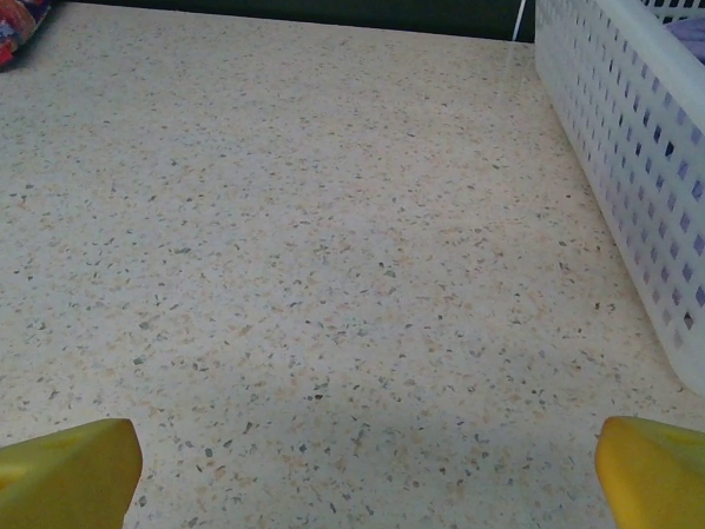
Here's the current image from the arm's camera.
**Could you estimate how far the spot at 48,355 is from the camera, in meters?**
~0.186 m.

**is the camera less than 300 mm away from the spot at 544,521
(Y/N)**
Y.

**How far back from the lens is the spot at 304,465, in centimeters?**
~15.8 cm.

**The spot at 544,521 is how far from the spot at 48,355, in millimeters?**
~195 mm.

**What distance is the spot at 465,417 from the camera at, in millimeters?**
~170 mm.

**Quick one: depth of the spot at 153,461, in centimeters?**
~15.9 cm.

